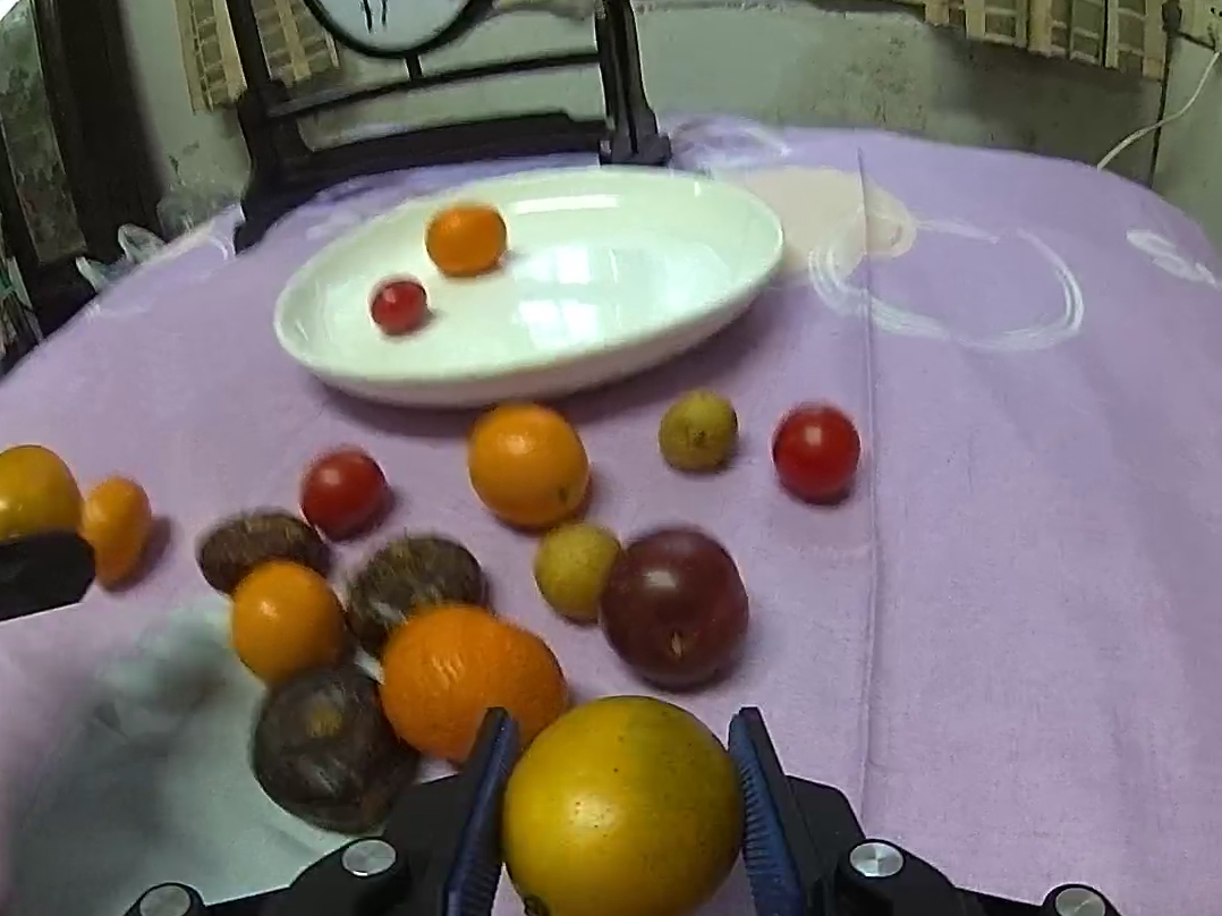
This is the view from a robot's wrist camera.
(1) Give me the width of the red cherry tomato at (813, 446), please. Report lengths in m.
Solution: 0.028 m
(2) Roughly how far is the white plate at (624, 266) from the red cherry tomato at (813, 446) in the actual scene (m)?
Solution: 0.188 m
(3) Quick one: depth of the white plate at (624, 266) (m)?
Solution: 0.348 m
